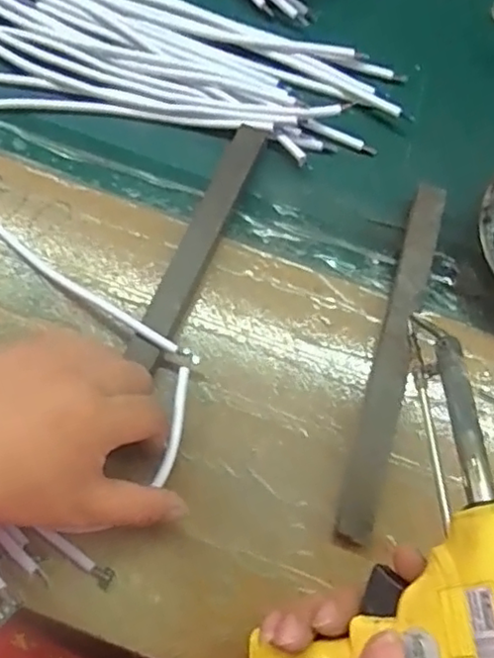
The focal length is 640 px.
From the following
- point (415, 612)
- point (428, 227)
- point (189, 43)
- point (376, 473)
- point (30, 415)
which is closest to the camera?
point (415, 612)

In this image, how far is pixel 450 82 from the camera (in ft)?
1.603

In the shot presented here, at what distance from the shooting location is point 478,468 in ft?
0.921

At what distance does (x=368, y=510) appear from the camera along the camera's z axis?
366mm

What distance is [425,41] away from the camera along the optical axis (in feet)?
1.626

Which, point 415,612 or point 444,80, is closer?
point 415,612

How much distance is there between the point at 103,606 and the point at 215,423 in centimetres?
12.4

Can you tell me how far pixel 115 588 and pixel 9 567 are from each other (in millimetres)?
61

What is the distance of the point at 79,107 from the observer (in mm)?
477

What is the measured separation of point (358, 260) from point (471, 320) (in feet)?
0.280

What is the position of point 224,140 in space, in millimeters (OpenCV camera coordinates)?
(-15, -128, 456)

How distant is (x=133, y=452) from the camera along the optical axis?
1.254 feet

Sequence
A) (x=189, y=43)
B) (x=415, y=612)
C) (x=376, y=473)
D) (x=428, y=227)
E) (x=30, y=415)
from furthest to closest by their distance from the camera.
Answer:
(x=189, y=43)
(x=428, y=227)
(x=376, y=473)
(x=30, y=415)
(x=415, y=612)

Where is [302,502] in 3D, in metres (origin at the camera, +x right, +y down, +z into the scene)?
(0.033, 0.106, 0.376)

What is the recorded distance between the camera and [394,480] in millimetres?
370

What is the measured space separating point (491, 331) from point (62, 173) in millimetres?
311

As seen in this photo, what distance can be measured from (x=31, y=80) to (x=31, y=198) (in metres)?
0.094

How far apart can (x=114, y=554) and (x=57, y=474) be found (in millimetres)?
85

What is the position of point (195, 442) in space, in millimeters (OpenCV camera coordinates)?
(-32, 71, 388)

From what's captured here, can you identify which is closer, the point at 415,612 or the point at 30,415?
the point at 415,612

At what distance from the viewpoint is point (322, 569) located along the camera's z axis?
358 millimetres

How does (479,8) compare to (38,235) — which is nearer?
(38,235)

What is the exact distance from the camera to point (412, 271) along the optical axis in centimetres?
41.2
